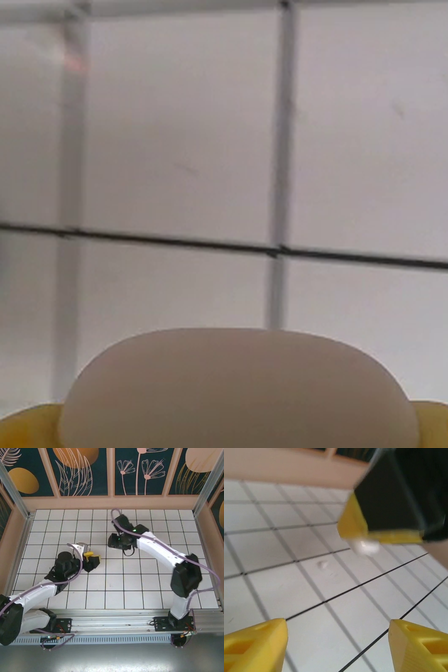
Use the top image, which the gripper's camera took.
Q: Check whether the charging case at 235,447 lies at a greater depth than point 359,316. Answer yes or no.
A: no
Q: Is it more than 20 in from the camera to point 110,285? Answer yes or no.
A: no
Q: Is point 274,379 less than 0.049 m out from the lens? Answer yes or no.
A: no
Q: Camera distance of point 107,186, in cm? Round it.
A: roughly 30 cm
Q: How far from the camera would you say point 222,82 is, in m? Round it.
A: roughly 0.27 m
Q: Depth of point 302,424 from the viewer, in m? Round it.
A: roughly 0.07 m
